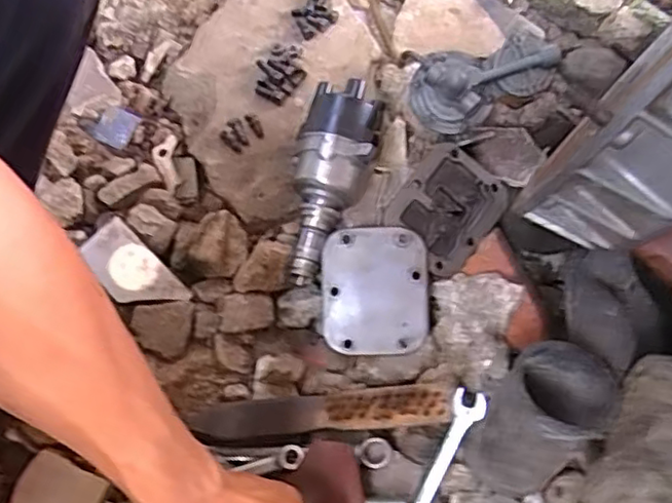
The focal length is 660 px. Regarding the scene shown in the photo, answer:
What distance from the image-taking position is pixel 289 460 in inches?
21.16

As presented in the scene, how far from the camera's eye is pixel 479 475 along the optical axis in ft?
1.820

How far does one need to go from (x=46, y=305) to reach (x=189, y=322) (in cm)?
33.2

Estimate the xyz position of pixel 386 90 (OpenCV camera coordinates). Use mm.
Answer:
(54, -170, 700)

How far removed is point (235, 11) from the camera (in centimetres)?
71.7

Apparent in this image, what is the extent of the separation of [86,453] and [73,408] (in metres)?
0.036

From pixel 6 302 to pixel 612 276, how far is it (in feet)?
1.635

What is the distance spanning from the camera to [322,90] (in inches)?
24.58

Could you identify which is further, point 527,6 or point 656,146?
point 527,6

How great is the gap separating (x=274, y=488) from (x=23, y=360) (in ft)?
0.709

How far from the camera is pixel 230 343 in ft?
2.009

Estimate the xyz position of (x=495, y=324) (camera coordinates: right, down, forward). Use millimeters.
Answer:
(137, 63, 569)

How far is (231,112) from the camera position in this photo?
0.653 metres

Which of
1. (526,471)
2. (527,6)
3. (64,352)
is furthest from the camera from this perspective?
(527,6)

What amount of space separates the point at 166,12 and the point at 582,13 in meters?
0.452

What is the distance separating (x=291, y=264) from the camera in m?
0.597

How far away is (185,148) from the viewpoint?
0.659 m

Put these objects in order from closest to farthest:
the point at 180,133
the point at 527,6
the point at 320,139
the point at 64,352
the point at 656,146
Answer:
the point at 64,352
the point at 656,146
the point at 320,139
the point at 180,133
the point at 527,6

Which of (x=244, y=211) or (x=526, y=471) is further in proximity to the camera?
(x=244, y=211)

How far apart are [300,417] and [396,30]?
0.426m

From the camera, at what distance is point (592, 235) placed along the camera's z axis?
42.3 centimetres

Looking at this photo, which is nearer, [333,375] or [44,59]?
[44,59]

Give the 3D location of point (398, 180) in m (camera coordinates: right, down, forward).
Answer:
(0.060, -0.069, 0.642)
